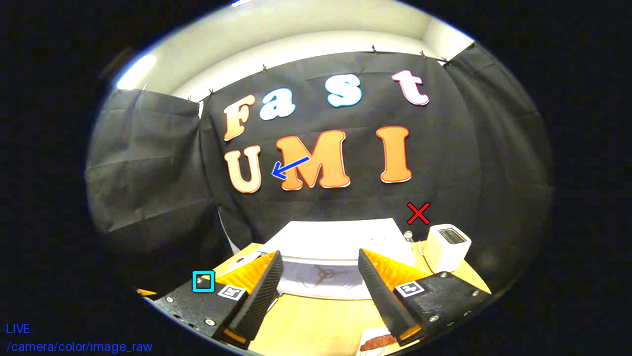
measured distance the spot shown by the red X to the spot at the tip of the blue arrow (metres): 0.83
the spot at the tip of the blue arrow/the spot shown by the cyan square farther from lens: spot at the tip of the blue arrow
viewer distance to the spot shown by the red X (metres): 0.70
